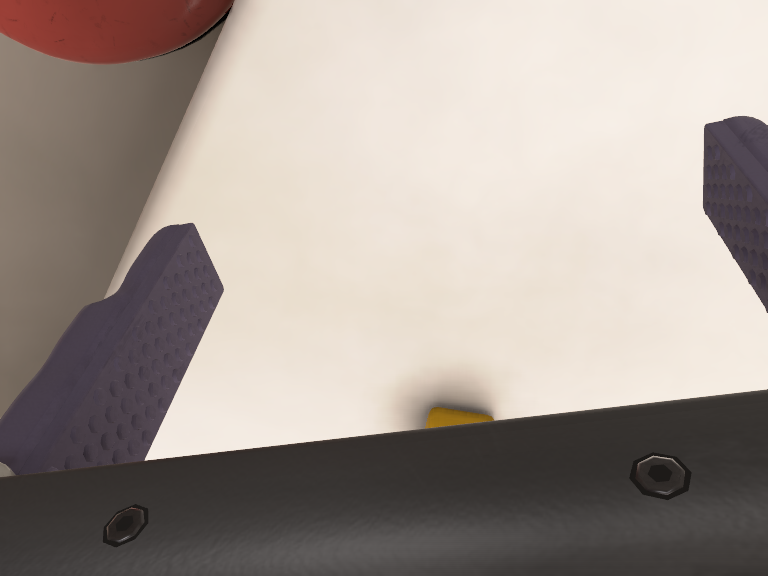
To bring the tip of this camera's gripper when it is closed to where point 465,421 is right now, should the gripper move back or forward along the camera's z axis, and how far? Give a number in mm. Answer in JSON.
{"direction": "forward", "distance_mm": 221}

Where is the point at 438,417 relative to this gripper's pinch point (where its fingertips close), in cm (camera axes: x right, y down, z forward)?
(1.8, 8.7, 22.0)

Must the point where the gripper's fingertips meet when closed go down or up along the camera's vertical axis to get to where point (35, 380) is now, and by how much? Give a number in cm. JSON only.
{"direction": "down", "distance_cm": 3.2}

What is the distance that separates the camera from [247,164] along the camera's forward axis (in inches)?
12.01

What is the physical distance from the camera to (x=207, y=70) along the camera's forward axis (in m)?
0.29

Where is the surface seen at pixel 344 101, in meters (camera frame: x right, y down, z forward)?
(-0.017, -0.078, 0.285)

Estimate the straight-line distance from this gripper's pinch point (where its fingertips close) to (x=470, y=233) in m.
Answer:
0.17

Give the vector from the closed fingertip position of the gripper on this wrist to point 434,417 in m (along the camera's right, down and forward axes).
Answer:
(0.016, 0.087, 0.221)

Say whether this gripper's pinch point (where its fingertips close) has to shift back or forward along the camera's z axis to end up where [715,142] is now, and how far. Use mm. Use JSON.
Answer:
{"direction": "back", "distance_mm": 23}

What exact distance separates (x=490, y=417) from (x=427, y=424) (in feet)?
0.12

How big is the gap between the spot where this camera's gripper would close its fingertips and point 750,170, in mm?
62

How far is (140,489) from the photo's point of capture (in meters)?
0.07

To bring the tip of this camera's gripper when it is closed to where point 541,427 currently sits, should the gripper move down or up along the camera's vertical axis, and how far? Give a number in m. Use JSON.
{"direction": "down", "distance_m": 0.030}

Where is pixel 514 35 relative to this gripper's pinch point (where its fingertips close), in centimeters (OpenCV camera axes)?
(3.9, -8.2, 11.2)

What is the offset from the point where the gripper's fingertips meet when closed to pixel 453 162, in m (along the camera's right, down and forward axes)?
(0.018, -0.039, 0.145)

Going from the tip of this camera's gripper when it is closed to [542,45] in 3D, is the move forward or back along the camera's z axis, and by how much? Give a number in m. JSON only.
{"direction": "forward", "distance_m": 0.114}

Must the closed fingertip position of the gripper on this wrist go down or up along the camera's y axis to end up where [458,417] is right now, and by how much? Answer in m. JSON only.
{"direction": "down", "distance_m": 0.088}

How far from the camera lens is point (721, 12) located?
0.25m
